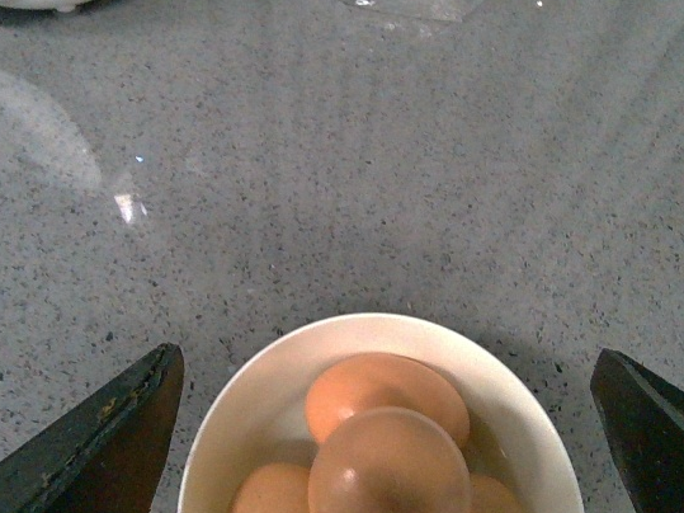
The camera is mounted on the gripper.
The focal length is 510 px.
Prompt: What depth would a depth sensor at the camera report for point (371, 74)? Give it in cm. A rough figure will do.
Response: Around 33 cm.

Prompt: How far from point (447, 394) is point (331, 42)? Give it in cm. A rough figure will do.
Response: Around 27 cm.

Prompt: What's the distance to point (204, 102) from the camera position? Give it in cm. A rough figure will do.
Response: Around 31 cm.

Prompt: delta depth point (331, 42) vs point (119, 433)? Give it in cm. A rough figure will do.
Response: Around 28 cm.

